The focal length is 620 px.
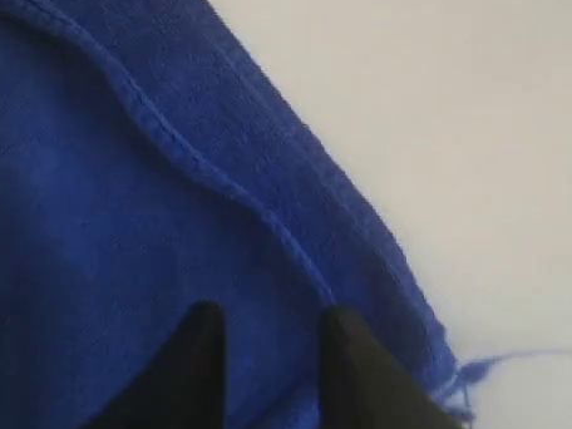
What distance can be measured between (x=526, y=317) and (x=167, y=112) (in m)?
0.110

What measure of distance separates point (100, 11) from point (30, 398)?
10.8 cm

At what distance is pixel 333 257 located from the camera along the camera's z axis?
0.163 meters

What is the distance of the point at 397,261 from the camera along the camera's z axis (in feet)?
0.534

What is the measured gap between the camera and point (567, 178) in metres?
0.171

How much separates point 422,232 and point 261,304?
0.048 metres

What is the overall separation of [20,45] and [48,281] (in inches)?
2.73

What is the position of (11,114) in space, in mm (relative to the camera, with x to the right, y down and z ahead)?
(-76, -28, 170)

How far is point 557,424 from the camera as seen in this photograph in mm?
159

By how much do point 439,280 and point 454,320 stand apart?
0.011 m

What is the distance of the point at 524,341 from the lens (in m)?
0.163

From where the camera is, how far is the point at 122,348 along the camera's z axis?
156 mm

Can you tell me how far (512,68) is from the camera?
6.98 inches

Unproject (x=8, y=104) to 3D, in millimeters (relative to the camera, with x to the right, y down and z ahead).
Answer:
(-78, -31, 171)

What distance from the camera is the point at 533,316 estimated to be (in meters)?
0.164

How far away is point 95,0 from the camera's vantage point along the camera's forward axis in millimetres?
180

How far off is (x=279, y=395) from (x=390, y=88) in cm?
9.0

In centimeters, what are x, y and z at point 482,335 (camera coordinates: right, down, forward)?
(5.0, 3.1, 16.3)
